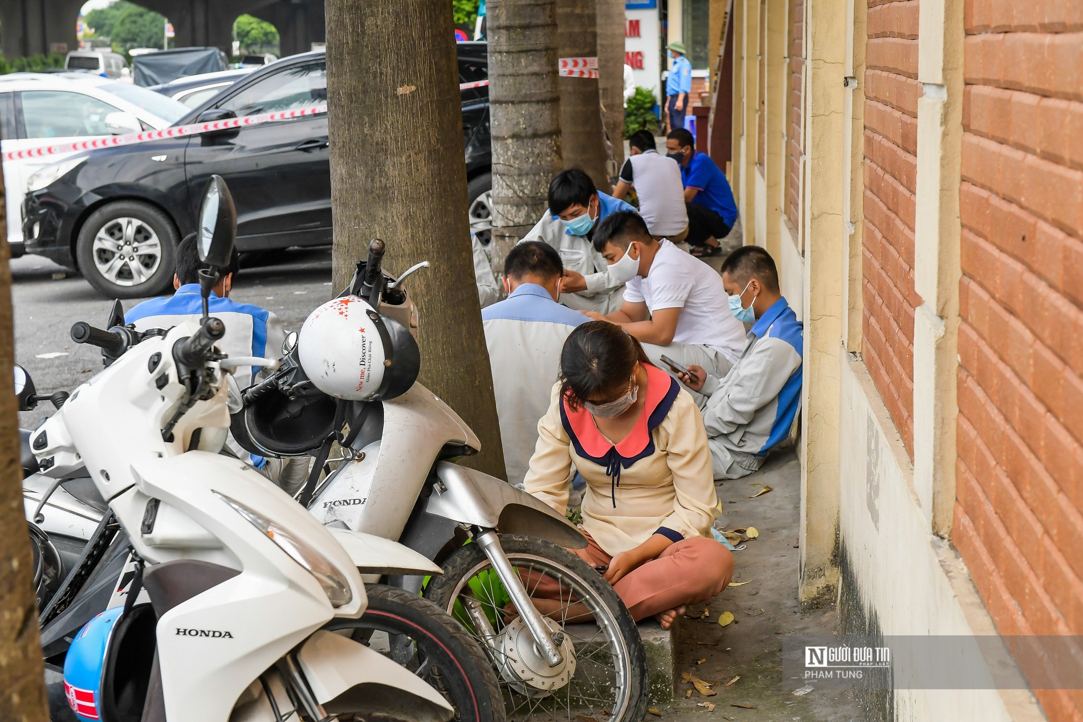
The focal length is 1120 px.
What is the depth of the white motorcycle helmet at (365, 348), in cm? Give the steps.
Endpoints: (296, 348), (418, 348)
Actual span ≈ 32.5 cm
Span in the image = 418 - 296 = 122 px
Depth = focal length · actual span / span in the image = 1120 · 32.5 / 122 = 298.4 cm
